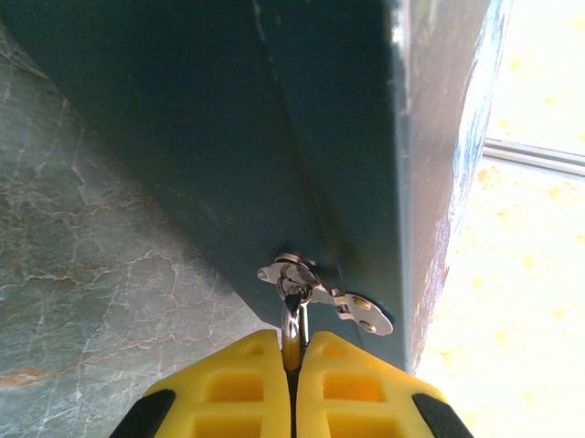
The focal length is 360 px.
<question>I need to know which is nearer the camera, the surface at (340, 193) or the surface at (190, 245).</question>
<answer>The surface at (340, 193).</answer>
<question>Which is at a greater distance from the camera, the surface at (485, 338) or the hasp located at (322, 293)?</question>
<answer>The surface at (485, 338).</answer>
<question>please estimate depth for the surface at (67, 274)</question>
<answer>Roughly 0.106 m.</answer>
<question>Please estimate how far the hasp located at (322, 293) lies from the surface at (485, 338).</question>
<answer>Roughly 0.616 m.</answer>
<question>Of the surface at (574, 151) and the surface at (16, 347), which has the smaller depth?</question>
<answer>The surface at (16, 347).</answer>
<question>What's the camera's distance to the surface at (101, 189)?</question>
<answer>Roughly 0.106 m.</answer>
<question>distance from the surface at (574, 151) to the surface at (67, 274)?</question>
<answer>Roughly 0.803 m.</answer>
<question>Quick check: how far is the surface at (190, 245) from the surface at (16, 347)?</question>
<answer>Roughly 0.063 m.</answer>
